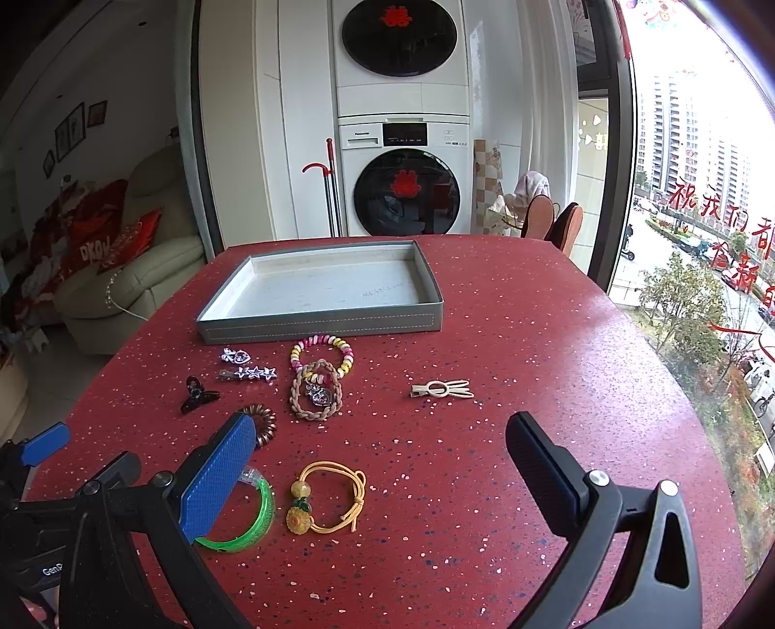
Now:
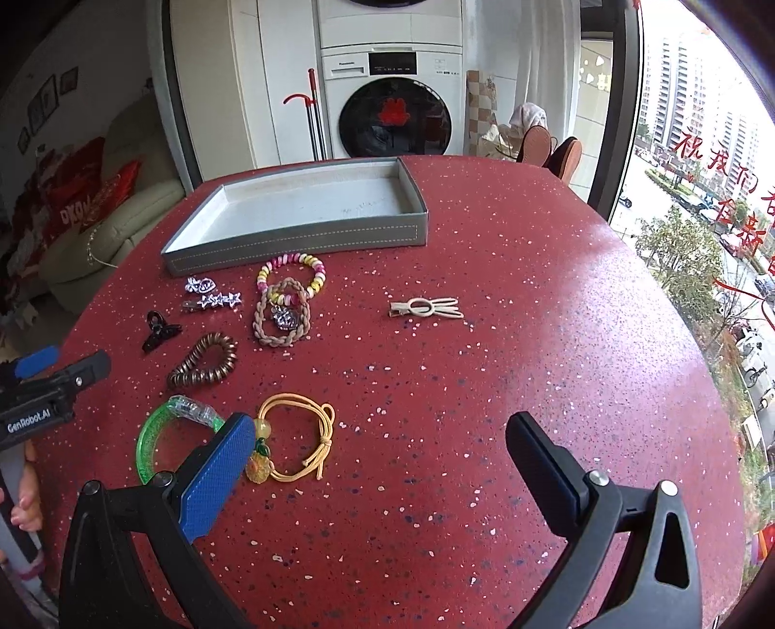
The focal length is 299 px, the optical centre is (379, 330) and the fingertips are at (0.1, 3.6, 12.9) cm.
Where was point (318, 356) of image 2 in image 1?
[350, 430]
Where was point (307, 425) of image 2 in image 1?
[341, 488]
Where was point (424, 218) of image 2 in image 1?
[439, 307]
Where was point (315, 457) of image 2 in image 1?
[349, 514]
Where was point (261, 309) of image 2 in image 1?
[297, 386]
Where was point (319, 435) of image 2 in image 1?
[353, 496]
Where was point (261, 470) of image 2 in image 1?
[302, 523]
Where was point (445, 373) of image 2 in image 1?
[458, 445]
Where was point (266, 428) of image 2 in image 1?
[306, 489]
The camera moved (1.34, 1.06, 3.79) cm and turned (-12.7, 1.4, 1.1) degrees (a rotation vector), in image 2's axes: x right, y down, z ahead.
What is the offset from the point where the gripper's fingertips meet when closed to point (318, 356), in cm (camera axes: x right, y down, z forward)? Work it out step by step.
Match in image 1: (350, 430)
Lens distortion: small
Without the rotation = (350, 430) rotated by (12.7, -1.4, -1.1) degrees = (345, 361)
Disparity in x = 345 - 318 = 27 px
Pixels from centre = 345 - 379 = -34 px
Depth = (focal length * move right - pixels from centre * move ahead) / disparity = (299 * 1.34 - (-34) * 3.79) / 27 = (400.66 - (-128.86)) / 27 = 529.52 / 27 = 19.6 cm
Right of the camera = (x - centre x) * depth / focal length = (318 - 379) * 19.6 / 299 = -4.0 cm
Down from the camera = (y - centre y) * depth / focal length = (356 - 330) * 19.6 / 299 = 1.7 cm
From the fingertips = (right, down, depth) - fingertips = (-4.0, 1.7, 19.6) - (0.1, 3.6, 12.9) = (-4.1, -1.9, 6.7) cm
Between the fingers? no
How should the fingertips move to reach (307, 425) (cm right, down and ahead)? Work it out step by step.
Match in image 1: (341, 488)
Lens distortion: large, but it mostly cancels out here
Without the rotation = (341, 488) rotated by (12.7, -1.4, -1.1) degrees = (339, 412)
Disparity in x = 339 - 307 = 32 px
Pixels from centre = 339 - 379 = -40 px
Depth = (focal length * move right - pixels from centre * move ahead) / disparity = (299 * 1.34 - (-40) * 3.79) / 32 = (400.66 - (-151.6)) / 32 = 552.26 / 32 = 17.3 cm
Right of the camera ~ -4.4 cm
Down from the camera ~ 5.8 cm
From the fingertips = (right, down, depth) - fingertips = (-4.4, 5.8, 17.3) - (0.1, 3.6, 12.9) = (-4.5, 2.2, 4.4) cm
Between the fingers? no
